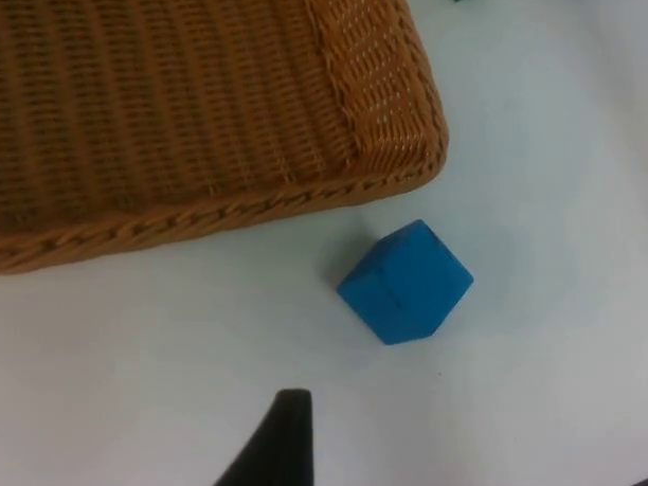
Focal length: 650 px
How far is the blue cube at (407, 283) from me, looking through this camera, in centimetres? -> 36 centimetres
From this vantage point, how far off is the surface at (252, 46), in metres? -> 0.40 metres
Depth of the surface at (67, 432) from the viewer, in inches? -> 12 inches
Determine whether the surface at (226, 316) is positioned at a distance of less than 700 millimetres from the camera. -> yes
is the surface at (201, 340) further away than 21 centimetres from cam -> yes
